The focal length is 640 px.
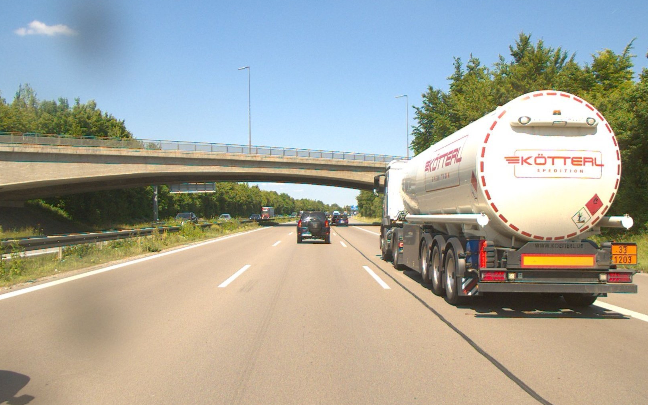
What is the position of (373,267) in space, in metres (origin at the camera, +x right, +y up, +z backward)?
(1.48, -1.85, -19.34)

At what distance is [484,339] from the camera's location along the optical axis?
808 cm

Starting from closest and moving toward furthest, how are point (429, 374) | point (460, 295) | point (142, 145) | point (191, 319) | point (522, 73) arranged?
point (429, 374) < point (191, 319) < point (460, 295) < point (522, 73) < point (142, 145)

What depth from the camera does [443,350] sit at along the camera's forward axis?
24.4 feet

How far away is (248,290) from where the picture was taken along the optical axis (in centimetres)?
1308

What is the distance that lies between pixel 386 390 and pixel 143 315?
5211mm

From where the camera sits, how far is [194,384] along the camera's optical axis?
19.2ft

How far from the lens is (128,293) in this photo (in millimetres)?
12385

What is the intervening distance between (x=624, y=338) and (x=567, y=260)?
3.82 ft

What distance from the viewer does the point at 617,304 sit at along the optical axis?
999 centimetres

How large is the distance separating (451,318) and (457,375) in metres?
3.55

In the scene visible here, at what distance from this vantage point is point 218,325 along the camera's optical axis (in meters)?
9.00

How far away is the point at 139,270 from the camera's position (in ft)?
57.2

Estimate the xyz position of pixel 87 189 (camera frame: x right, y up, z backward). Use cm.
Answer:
(-2723, 143, -7442)

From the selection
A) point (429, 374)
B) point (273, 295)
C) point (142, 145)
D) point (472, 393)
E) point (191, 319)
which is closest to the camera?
point (472, 393)

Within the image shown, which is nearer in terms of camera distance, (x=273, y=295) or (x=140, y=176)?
(x=273, y=295)

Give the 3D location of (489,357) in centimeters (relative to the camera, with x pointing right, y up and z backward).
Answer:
(184, -164, -713)

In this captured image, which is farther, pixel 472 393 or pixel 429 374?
pixel 429 374

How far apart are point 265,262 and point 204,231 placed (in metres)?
26.2

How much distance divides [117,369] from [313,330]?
9.75 ft

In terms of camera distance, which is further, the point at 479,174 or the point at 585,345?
the point at 479,174

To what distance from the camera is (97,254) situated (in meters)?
22.0

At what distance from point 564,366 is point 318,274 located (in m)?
10.3
